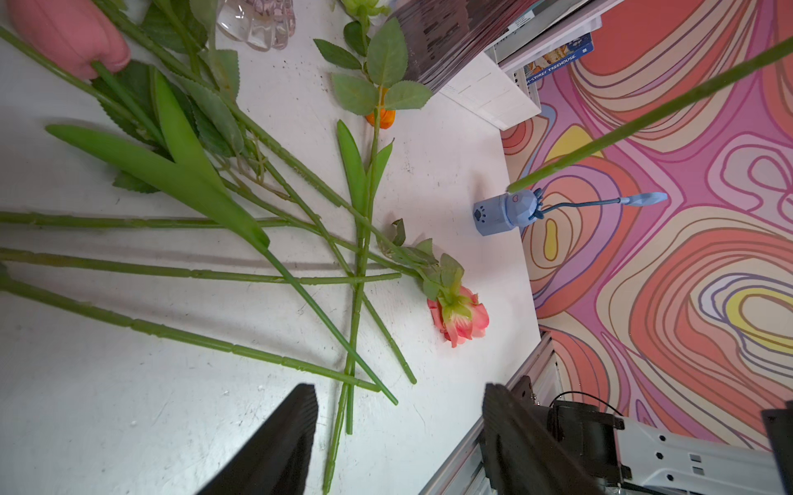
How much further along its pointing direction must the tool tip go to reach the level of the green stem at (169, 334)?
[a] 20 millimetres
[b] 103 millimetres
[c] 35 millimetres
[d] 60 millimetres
d

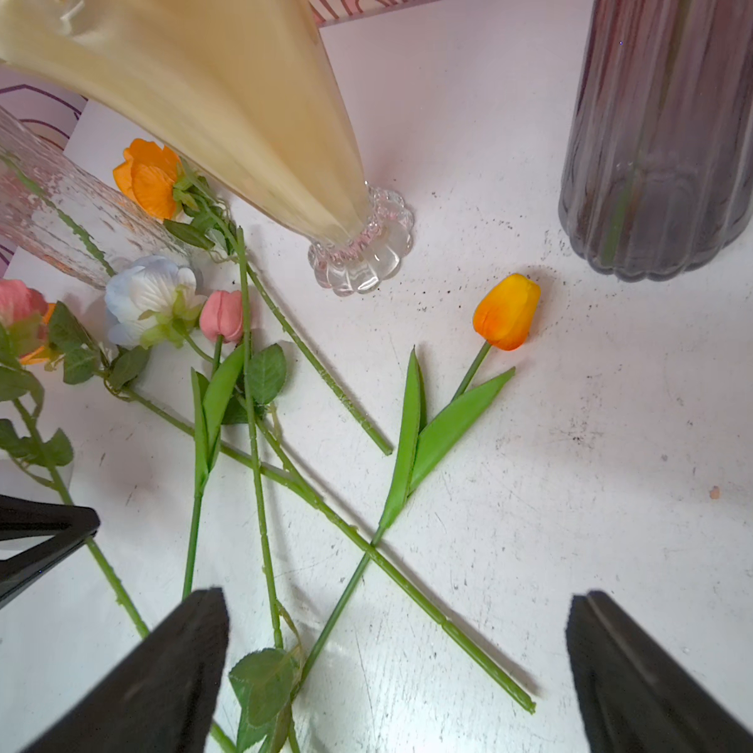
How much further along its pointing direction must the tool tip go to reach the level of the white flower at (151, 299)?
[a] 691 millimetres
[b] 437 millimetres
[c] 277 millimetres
c

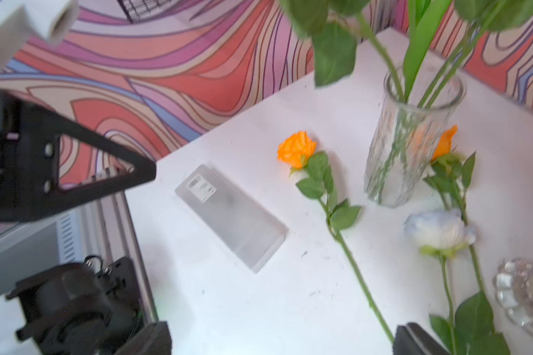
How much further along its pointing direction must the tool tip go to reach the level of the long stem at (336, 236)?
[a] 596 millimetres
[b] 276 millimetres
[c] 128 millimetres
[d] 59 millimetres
b

